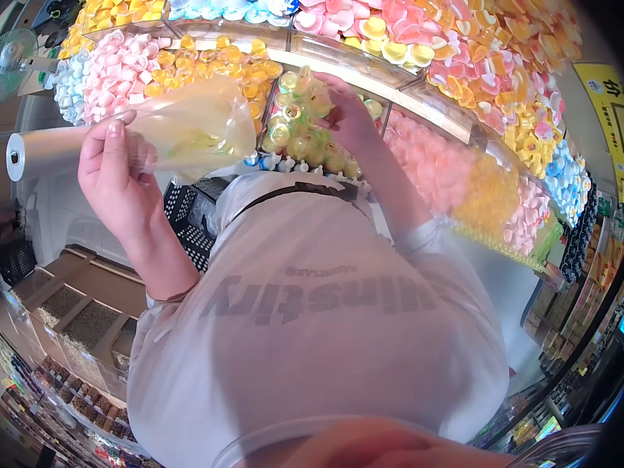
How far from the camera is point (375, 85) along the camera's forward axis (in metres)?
0.543

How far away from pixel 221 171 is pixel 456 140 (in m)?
1.134

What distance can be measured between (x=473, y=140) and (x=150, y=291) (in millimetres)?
949

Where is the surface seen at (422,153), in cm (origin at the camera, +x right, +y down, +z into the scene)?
(29.2, -20.7, 55.3)

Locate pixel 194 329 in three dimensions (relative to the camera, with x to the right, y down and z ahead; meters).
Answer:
(-0.113, 0.095, 0.202)

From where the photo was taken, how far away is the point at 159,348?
196mm

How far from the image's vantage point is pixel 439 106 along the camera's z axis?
561 mm

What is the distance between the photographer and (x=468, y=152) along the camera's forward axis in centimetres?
58.4

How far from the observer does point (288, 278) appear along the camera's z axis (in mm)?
246

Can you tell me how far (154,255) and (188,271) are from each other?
0.307 ft

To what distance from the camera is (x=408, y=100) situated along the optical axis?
555 mm

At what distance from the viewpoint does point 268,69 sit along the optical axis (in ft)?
1.548

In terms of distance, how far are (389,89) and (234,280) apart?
615 millimetres

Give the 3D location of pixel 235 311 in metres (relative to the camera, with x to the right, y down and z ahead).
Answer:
(-0.071, 0.074, 0.211)

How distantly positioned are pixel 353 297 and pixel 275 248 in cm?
10.9

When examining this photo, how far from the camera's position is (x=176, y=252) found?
10.69 inches

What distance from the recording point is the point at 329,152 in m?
0.600
